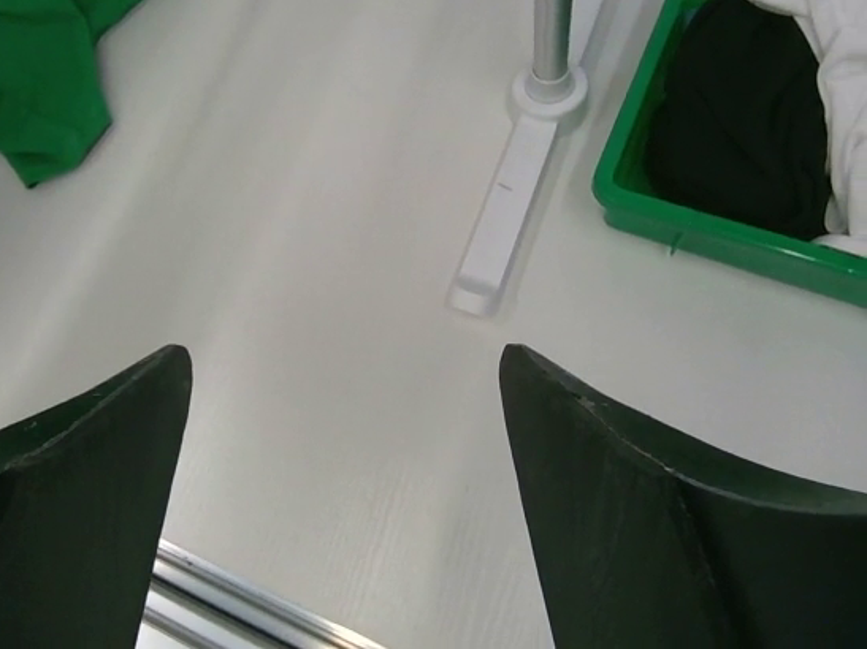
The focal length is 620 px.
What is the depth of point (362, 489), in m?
0.40
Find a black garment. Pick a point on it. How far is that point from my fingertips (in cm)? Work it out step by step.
Where the fingertips would meet: at (344, 358), depth: about 14.9 cm
Black garment: at (737, 143), depth: about 36.1 cm
Ahead = object depth - fingertip depth = 36.1 - 14.9 = 21.2 cm
Right of the fingertips: about 22.6 cm
Down from the fingertips: about -9.7 cm
Total distance = sqrt(ahead^2 + right^2 + down^2) = sqrt(21.2^2 + 22.6^2 + (-9.7)^2) = 32.5 cm
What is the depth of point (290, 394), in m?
0.44
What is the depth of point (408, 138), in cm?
50.0
